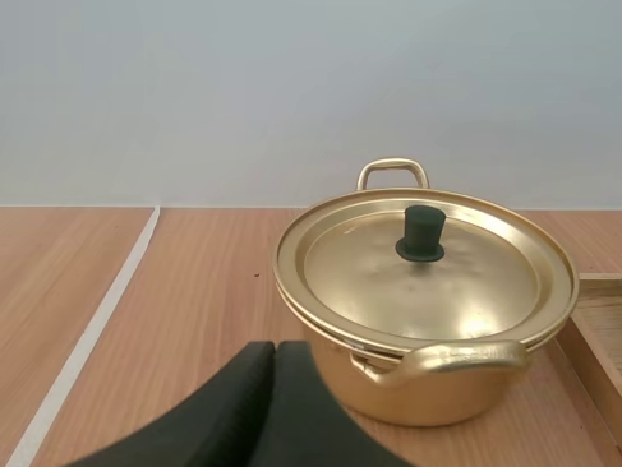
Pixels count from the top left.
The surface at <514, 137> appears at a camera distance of 18.2 inches.
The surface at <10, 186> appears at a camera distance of 19.6 inches.
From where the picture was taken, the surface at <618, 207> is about 19.6 inches away.
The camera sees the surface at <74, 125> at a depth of 18.3 inches.
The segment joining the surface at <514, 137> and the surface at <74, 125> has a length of 16.0 inches.
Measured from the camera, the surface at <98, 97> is 17.8 inches away.
